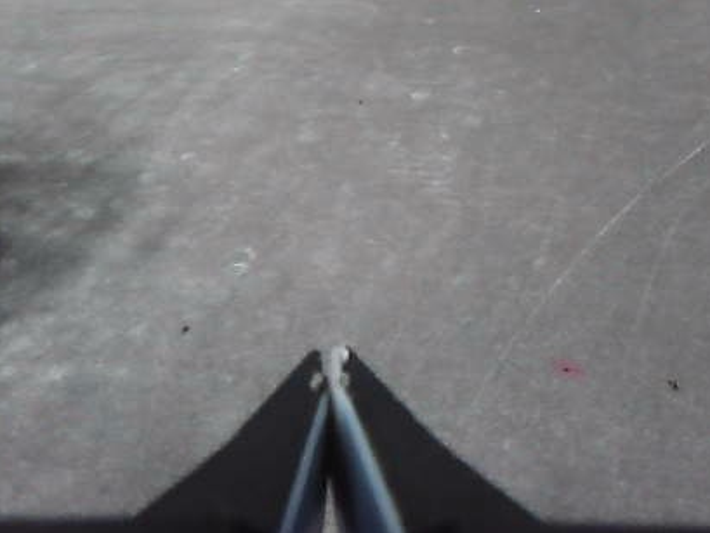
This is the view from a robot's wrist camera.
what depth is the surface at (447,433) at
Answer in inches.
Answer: About 11.1 inches.
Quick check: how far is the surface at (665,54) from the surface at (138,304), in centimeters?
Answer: About 39.0 centimeters.
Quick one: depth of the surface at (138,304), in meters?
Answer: About 0.357 meters.
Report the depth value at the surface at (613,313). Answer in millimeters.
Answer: About 324 millimeters.
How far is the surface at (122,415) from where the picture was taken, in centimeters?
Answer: About 30.2 centimeters.
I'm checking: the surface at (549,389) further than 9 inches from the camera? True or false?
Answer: True.
